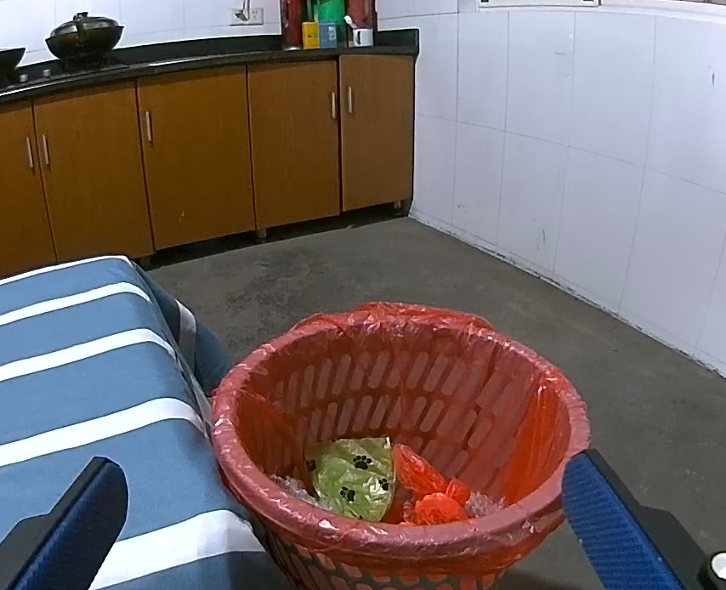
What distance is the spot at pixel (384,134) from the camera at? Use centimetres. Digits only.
219.1
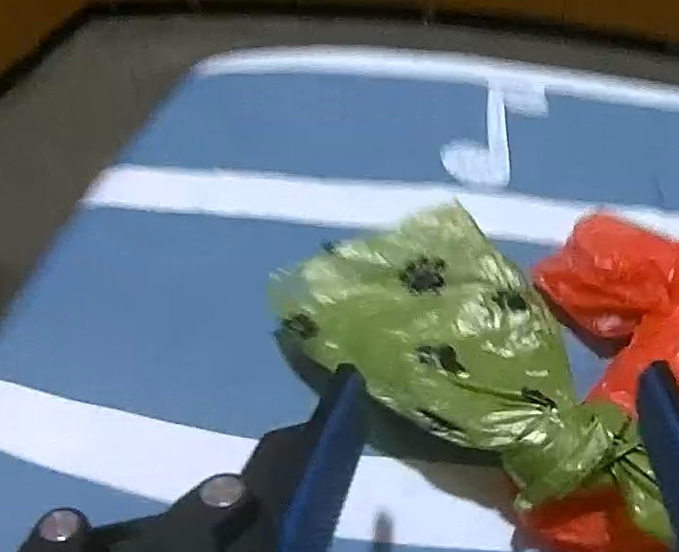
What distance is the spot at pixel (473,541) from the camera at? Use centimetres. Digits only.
16.0
